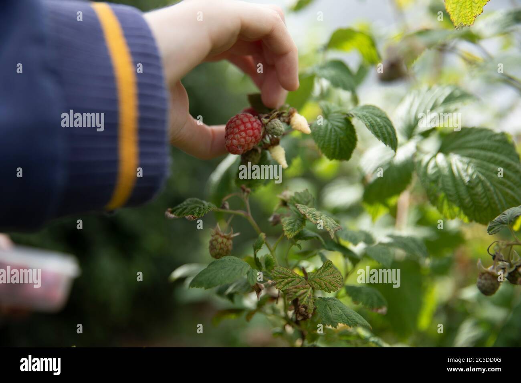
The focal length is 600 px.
Whats the length of the unripe green raspberry near column 220, row 244
Around 0.7 inches.

How far apart are the unripe green raspberry near column 220, row 244 and the red raspberry near column 242, row 133 in real space, point to point?
Around 2.4 inches.

Estimate the unripe green raspberry near column 220, row 244's real width, not how big it looks in the image.
Around 0.5 inches.

how wide would u say the red raspberry near column 242, row 133 is
Around 0.7 inches.

Please tell me whether the green leaf near column 427, row 104 or the unripe green raspberry near column 220, row 244 is farther from the camera.
The green leaf.

